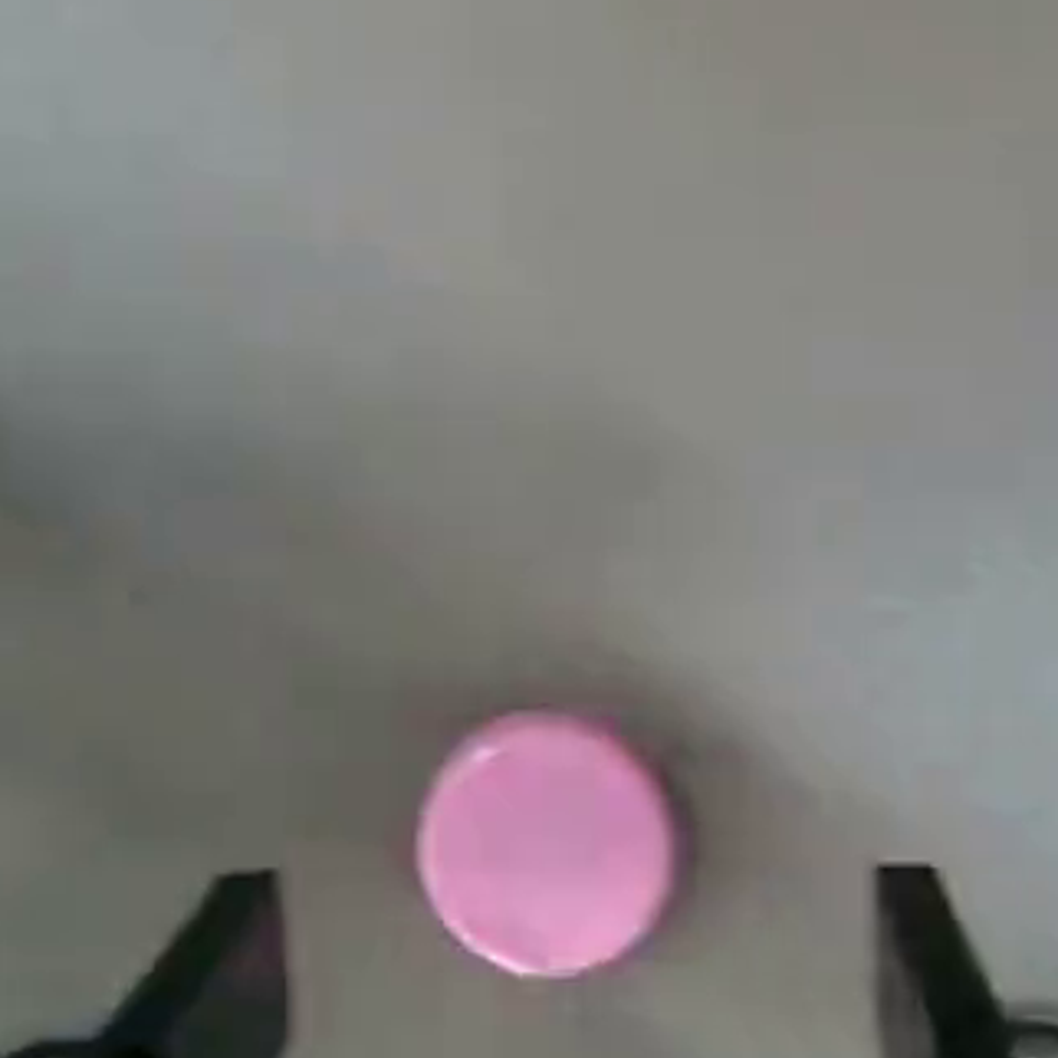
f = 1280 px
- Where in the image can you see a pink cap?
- (550, 842)
